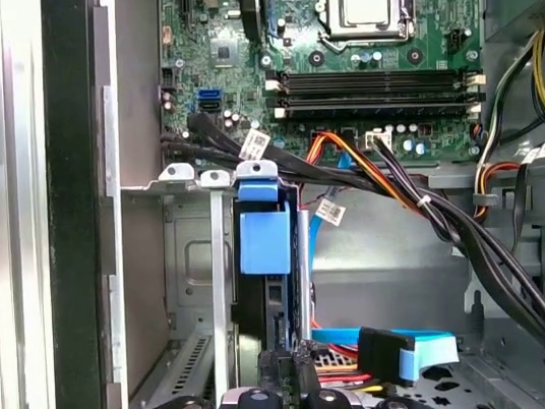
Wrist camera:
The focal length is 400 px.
Input: Need to know how much deeper the motherboard at (x=343, y=63) is than point (x=141, y=352).
Output: 0.071 meters.
Input: I need to know: is point (x=402, y=211) nearer the camera than point (x=152, y=234) is?
Output: No.
Input: In this picture, how far from the camera is point (x=513, y=67)?
Output: 0.301 meters.
Input: How much distance separates the camera from point (x=302, y=274)?
Output: 0.182 meters.
Input: What's the depth to point (x=498, y=48)?
Output: 0.319 meters.
Input: Between point (x=141, y=352) and the motherboard at (x=343, y=63), how far is it?
Output: 0.247 meters.
Input: what is distance between point (x=152, y=234) and point (x=513, y=67)
Output: 0.292 meters.
